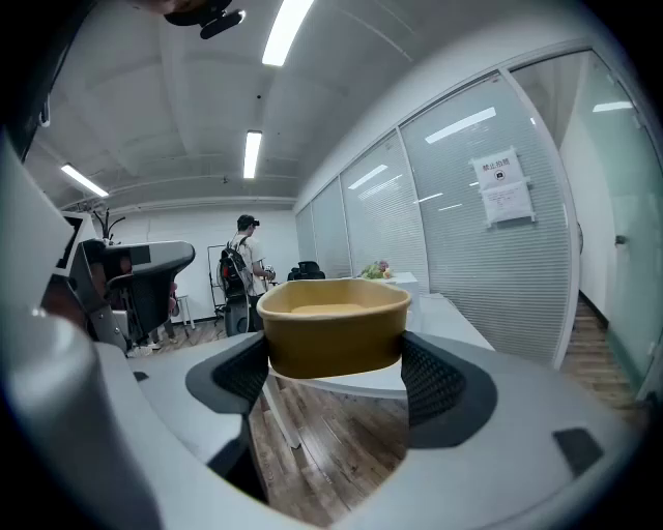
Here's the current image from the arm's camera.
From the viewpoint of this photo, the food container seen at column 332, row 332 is 0.07 m away.
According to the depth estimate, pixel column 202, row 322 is 2.93 m from the camera.
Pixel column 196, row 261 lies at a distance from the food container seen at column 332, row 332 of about 4.26 m.
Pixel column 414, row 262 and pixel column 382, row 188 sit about 0.81 m from each other.
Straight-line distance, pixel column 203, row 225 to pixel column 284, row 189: 2.20 m.
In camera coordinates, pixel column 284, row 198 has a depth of 3.55 m.
